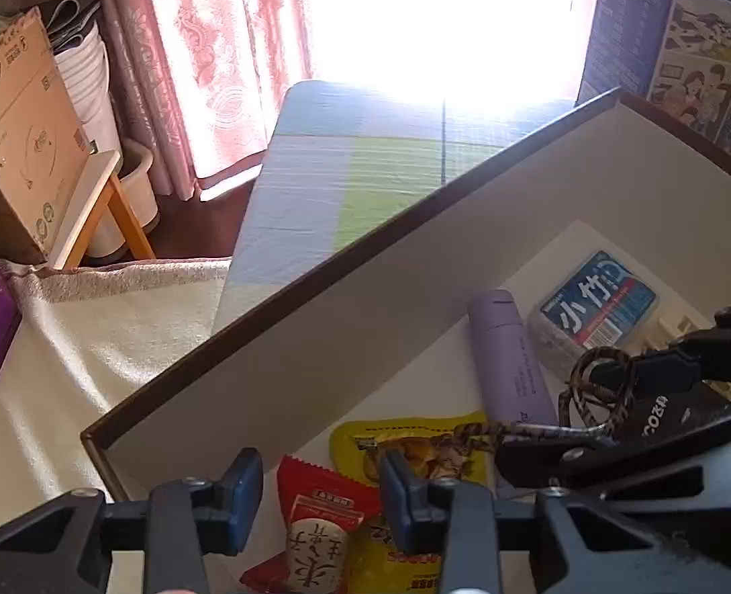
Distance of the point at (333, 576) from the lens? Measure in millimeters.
189 mm
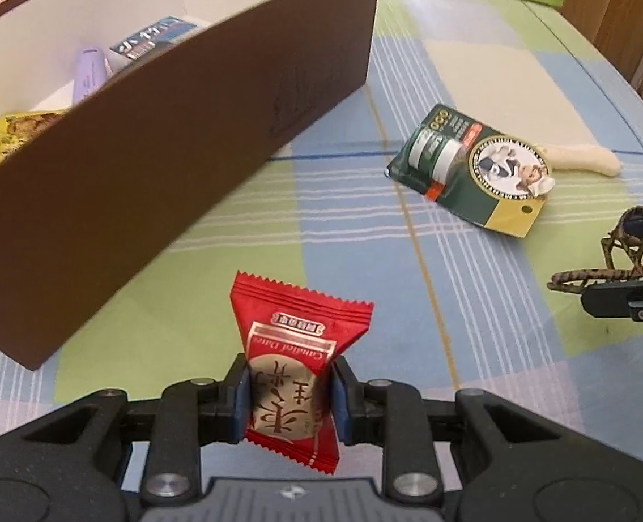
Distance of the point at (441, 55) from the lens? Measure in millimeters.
397 mm
